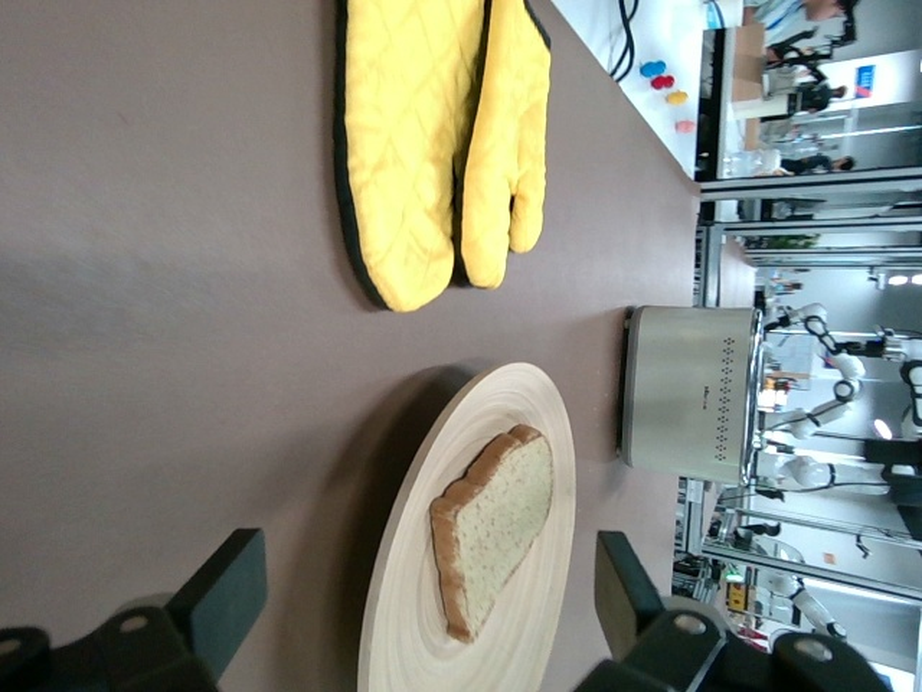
[INFO] delta to the plate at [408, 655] (gripper frame): Left 25 millimeters, then down 135 millimeters, then forward 160 millimeters.
[INFO] end effector approach offset of the bread: 221 millimeters.
[INFO] the bread horizontal side vs hand: Right.
